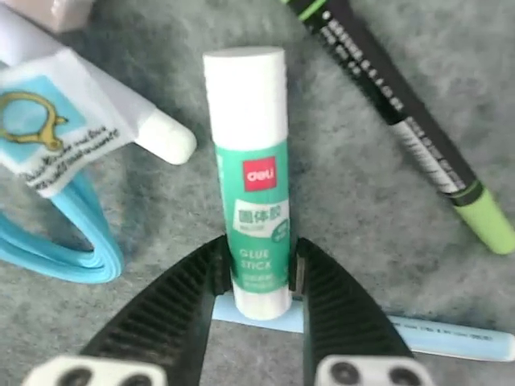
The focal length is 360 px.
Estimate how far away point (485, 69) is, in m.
0.101
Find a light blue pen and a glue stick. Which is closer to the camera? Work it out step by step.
Light blue pen: pixel (451, 342), depth ≈ 13.7 cm
Glue stick: pixel (249, 161), depth ≈ 10.0 cm
Comparison: 10.0 < 13.7
Answer: glue stick
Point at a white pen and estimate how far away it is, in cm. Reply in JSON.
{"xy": [161, 137], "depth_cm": 10.4}
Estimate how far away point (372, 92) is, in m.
0.098
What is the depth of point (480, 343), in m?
0.138
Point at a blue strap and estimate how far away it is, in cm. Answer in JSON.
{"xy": [100, 259], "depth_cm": 12.3}
